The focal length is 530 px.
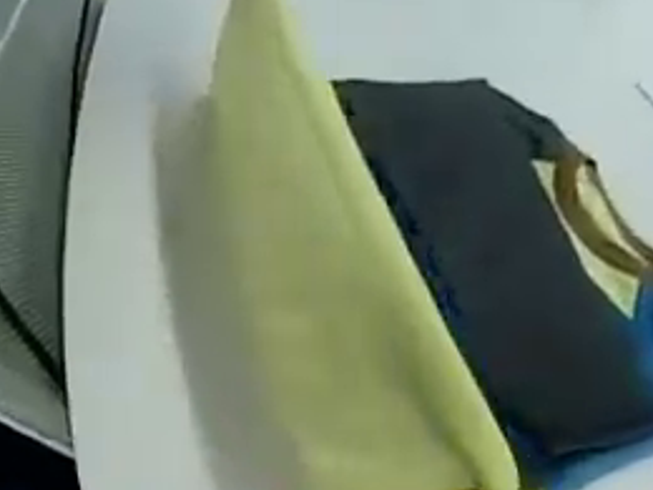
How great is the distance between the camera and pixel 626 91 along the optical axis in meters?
0.493

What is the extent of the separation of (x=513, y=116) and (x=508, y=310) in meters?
0.195

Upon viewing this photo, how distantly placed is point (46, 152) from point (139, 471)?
0.235 meters

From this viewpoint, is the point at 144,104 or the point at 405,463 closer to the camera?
the point at 405,463

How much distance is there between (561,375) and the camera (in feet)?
0.836

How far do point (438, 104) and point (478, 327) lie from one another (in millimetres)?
193

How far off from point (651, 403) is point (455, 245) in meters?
0.147

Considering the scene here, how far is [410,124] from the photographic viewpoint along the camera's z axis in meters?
0.368

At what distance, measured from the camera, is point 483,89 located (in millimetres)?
429

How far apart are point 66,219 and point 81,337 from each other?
0.276ft

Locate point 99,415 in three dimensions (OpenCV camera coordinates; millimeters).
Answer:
(-114, 78, 231)

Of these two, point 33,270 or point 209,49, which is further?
point 209,49

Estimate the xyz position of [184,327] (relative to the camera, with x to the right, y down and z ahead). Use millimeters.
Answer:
(-73, 41, 262)

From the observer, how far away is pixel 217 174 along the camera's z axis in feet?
1.076

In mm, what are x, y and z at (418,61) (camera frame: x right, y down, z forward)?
(75, -163, 449)

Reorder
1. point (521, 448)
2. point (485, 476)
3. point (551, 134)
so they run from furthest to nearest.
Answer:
point (551, 134) > point (521, 448) > point (485, 476)

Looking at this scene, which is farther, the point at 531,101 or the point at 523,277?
the point at 531,101

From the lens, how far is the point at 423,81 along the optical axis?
42.7 centimetres

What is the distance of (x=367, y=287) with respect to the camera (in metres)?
0.156

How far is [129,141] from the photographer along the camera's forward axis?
1.119 feet

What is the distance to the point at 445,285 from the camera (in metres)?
0.286

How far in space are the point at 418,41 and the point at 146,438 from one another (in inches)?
16.03

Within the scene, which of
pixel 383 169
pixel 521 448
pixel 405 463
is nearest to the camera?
pixel 405 463
